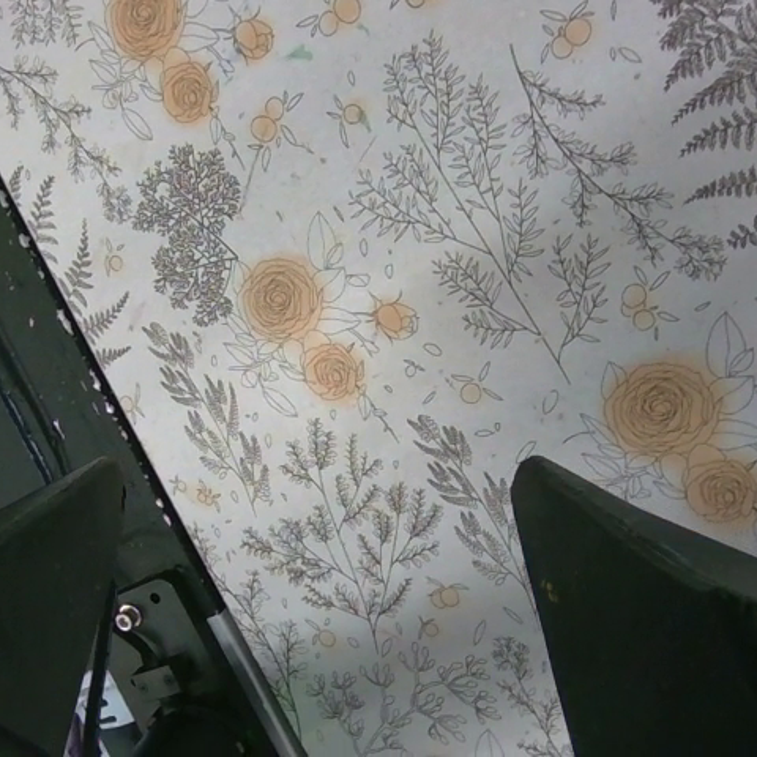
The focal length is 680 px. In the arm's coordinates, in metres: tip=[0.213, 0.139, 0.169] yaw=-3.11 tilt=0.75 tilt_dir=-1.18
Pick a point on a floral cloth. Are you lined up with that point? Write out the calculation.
Floral cloth: pixel (404, 316)
Spot straight below the gripper: (440, 362)
Error right in the image: about -0.016 m
Error up in the image: about 0.021 m
Image right, in the arm's axes = (cos(yaw), sin(yaw)) = (cos(-3.11), sin(-3.11)) = (-1.000, -0.032)
Image up, in the arm's axes = (-sin(yaw), cos(yaw)) = (0.032, -1.000)
Move = error right * image right + error up * image up = -0.016 * (-1.000, -0.032) + 0.021 * (0.032, -1.000) = (0.017, -0.020) m
Target = tip + move = (0.213, 0.139) + (0.017, -0.020) = (0.230, 0.119) m
Distance to move = sqrt(0.017^2 + (-0.020)^2) = 0.026 m
Lined up (within 0.02 m)? 0.026 >= 0.02, so no
